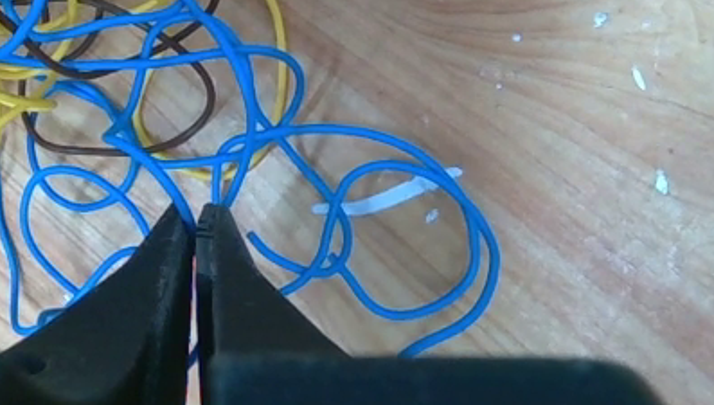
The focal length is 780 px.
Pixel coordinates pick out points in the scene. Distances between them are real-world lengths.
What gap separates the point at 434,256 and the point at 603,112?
1.81 inches

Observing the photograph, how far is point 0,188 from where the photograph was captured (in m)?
0.193

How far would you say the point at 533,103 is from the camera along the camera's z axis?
16.8cm

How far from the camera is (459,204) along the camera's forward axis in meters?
0.171

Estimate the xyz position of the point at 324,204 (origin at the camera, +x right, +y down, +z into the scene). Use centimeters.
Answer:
(-0.8, 0.0, 17.8)

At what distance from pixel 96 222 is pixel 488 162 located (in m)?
0.096

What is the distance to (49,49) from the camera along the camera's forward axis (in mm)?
174

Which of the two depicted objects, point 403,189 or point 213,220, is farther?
point 403,189

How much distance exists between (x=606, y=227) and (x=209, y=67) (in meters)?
0.093

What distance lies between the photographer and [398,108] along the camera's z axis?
0.568 ft

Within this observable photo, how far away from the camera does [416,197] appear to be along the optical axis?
0.175 metres

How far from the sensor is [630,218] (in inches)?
6.62

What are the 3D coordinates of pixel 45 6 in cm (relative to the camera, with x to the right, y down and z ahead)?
(-6.6, -4.1, 15.3)

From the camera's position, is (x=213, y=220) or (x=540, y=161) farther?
(x=540, y=161)

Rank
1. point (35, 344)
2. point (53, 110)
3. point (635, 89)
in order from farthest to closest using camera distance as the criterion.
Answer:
point (53, 110)
point (635, 89)
point (35, 344)

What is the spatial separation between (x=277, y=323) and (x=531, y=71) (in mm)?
100

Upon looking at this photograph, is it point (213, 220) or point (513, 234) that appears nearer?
point (213, 220)

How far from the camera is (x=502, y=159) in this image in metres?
0.171

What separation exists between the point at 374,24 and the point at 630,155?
0.059 m

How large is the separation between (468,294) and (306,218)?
0.127ft

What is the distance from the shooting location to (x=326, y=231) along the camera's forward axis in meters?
0.177

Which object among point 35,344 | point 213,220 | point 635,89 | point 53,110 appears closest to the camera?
point 35,344

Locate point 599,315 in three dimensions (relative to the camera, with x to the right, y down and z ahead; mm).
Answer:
(49, 23, 172)
